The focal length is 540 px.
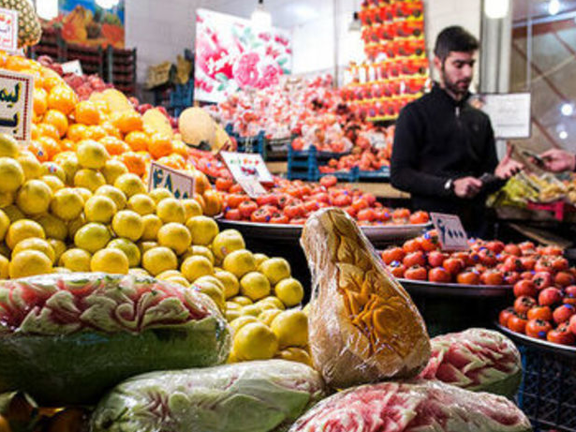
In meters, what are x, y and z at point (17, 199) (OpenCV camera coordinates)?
(-0.81, -0.05, 1.67)

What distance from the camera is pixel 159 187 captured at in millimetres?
2092

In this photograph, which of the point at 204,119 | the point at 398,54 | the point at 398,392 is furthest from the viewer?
the point at 398,54

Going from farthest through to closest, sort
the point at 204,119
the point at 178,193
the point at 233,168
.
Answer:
the point at 204,119, the point at 233,168, the point at 178,193

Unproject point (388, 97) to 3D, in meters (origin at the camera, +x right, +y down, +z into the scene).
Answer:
(1.20, -1.41, 6.43)

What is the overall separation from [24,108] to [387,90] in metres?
5.14

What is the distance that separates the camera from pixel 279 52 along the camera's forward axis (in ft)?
24.0

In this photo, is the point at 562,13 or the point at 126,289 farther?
the point at 562,13

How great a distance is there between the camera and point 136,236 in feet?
5.61

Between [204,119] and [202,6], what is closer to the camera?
[204,119]

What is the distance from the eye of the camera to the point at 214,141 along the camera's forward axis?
480cm

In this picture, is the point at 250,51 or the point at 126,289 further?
the point at 250,51

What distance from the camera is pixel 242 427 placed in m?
0.90

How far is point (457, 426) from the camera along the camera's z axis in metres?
0.87

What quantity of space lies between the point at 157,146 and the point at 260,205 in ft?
2.01

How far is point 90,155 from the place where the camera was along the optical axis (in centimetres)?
196

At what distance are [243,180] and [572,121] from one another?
9.64m

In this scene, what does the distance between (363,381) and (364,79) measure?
607 centimetres

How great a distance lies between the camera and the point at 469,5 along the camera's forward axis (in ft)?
20.5

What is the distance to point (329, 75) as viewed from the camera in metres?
7.79

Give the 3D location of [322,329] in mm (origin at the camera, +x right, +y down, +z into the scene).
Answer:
(69, 222, 1063)

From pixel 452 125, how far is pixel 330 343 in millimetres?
2835

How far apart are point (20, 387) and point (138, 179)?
45.3 inches
